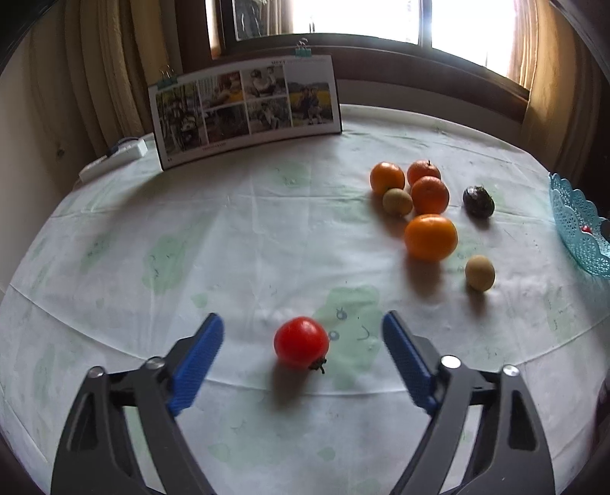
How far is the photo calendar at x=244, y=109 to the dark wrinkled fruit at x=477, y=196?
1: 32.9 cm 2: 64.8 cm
1
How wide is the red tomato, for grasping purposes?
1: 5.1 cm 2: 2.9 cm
2
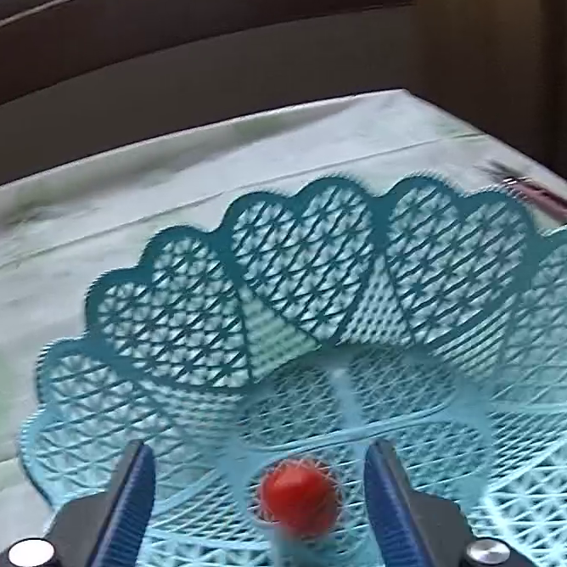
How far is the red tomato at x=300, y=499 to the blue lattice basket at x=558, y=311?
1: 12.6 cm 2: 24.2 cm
1
